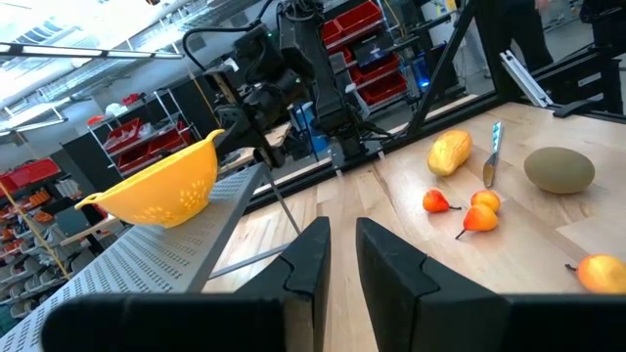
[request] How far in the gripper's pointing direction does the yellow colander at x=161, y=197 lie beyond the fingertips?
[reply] ~21.7 cm.
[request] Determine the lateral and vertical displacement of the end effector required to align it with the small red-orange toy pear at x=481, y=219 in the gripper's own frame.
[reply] Right 17.8 cm / down 11.0 cm.
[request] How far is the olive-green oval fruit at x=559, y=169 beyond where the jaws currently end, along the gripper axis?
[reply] ~23.4 cm.
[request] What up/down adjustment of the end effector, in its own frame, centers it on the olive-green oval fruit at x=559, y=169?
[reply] Down 5.3 cm.
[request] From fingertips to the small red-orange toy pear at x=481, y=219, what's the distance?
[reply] ~30.7 cm.
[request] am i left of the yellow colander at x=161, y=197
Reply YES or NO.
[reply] NO.
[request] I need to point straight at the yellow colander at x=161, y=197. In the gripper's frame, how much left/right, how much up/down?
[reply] Left 17.7 cm / down 7.9 cm.
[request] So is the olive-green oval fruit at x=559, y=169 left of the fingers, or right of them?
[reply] Right.
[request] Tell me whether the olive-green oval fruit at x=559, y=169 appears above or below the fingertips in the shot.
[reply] Above.
